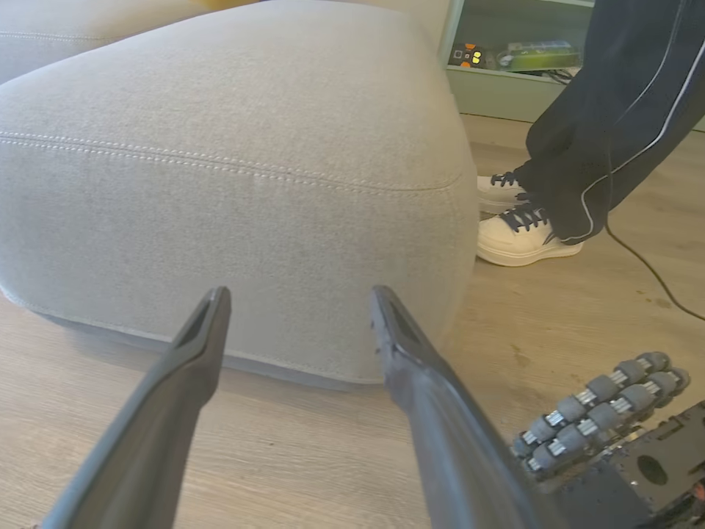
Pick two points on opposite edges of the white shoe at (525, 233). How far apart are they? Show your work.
Physical size ≈ 12.4 cm
Opposite edges: (520, 205), (532, 262)
Size in the image = √((532 − 520)² + (262 − 205)²) = 58 px
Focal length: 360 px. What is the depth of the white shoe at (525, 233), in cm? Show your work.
Depth = focal length × physical size ÷ size in the image = 360 × 12.4 ÷ 58 = 77.0 cm
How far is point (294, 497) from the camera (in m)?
0.406
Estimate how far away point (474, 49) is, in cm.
141.5
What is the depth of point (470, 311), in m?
0.656
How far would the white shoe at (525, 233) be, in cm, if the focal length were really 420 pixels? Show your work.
Depth = focal length × physical size ÷ size in the image = 420 × 12.4 ÷ 58 = 89.8 cm
